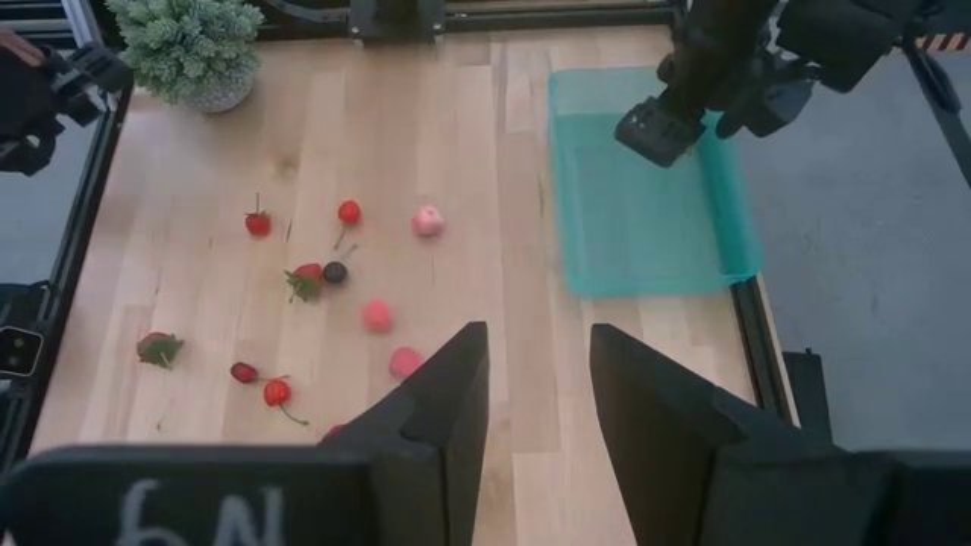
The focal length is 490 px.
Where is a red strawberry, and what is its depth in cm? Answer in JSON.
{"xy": [160, 346], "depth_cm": 48.2}
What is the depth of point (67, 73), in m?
0.445
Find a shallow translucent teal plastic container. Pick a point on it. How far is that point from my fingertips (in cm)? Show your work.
Where the fingertips would meet: pixel (531, 356), depth ≈ 10.9 cm
Shallow translucent teal plastic container: pixel (656, 226), depth ≈ 55.2 cm
Forward = object depth − fingertip depth = 55.2 − 10.9 = 44.3 cm
Right of the fingertips ≈ 18.3 cm
Down from the fingertips ≈ -7.0 cm
Straight-line distance = √(forward² + right² + down²) = √(44.3² + 18.3² + (-7.0)²) = 48.4 cm
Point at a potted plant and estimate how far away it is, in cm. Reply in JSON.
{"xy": [190, 55], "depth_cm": 51.2}
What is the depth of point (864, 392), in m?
1.307
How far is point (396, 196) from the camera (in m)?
0.570
